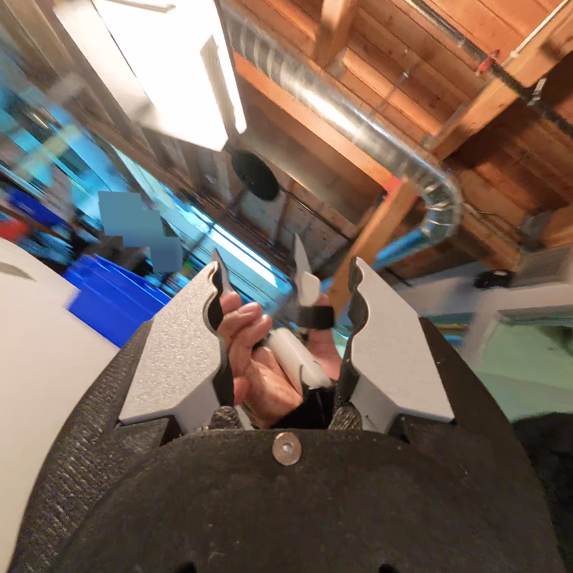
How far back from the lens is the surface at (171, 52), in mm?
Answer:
about 402 mm
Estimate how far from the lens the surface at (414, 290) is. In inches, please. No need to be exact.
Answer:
about 141 in
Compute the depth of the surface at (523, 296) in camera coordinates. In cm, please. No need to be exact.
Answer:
about 200 cm
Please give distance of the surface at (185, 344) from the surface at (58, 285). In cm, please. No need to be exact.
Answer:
about 60 cm
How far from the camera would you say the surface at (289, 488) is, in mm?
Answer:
about 45 mm
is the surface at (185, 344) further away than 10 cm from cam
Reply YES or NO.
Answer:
NO
